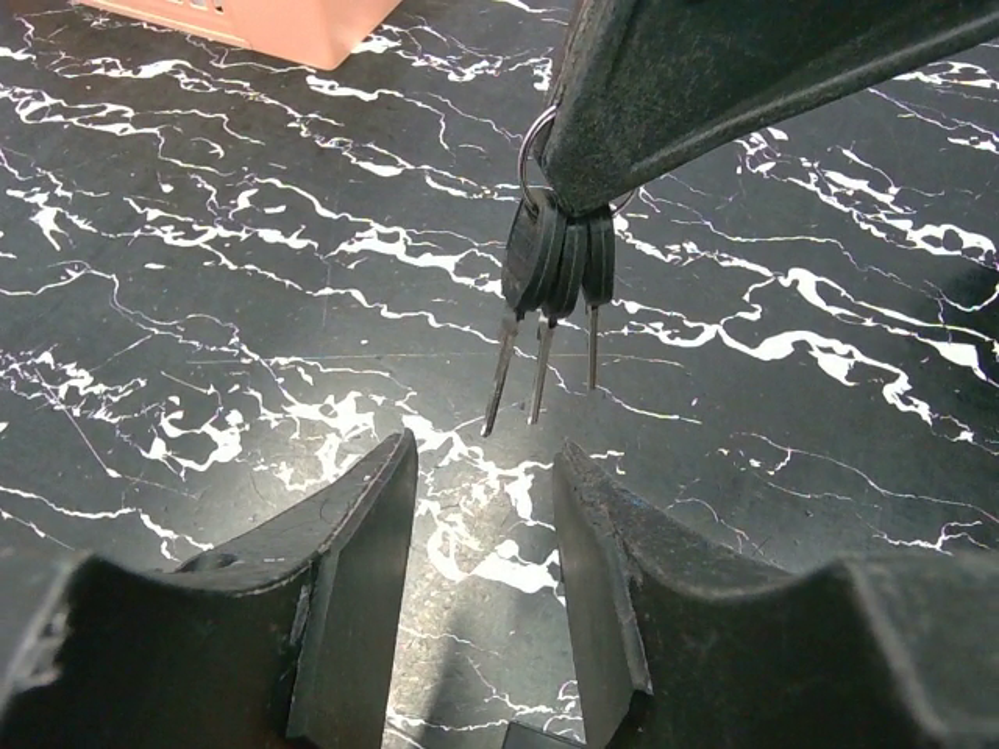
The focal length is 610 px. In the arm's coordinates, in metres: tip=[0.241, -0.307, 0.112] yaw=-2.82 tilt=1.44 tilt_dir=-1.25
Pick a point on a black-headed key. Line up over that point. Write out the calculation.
Black-headed key: pixel (559, 303)
Spot straight below the gripper: (479, 570)
Error right in the picture ~ 0.015 m
Error up in the picture ~ 0.010 m
Picture right, in the arm's axes = (cos(yaw), sin(yaw)) = (cos(-2.82), sin(-2.82)) = (-0.949, -0.316)
Picture up, in the arm's axes = (-sin(yaw), cos(yaw)) = (0.316, -0.949)
Move = error right * picture right + error up * picture up = 0.015 * (-0.949, -0.316) + 0.010 * (0.316, -0.949) = (-0.011, -0.014) m
New position = tip + move = (0.241, -0.307) + (-0.011, -0.014) = (0.230, -0.321) m
Distance to move = sqrt((-0.011)**2 + (-0.014)**2) = 0.018 m
Already lined up (within 0.02 m)? 0.018 < 0.02, so yes
